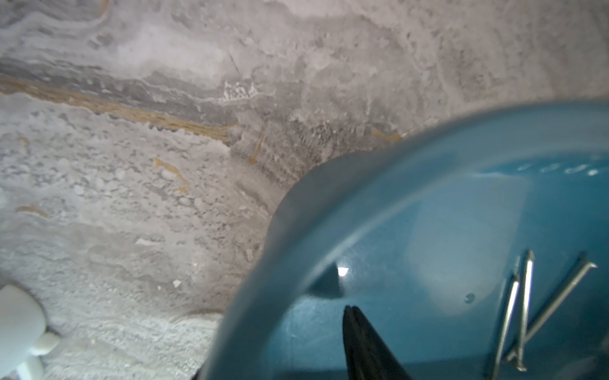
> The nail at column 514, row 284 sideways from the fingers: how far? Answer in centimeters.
11.5 centimeters to the right
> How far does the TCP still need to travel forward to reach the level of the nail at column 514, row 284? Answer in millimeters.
18 millimeters
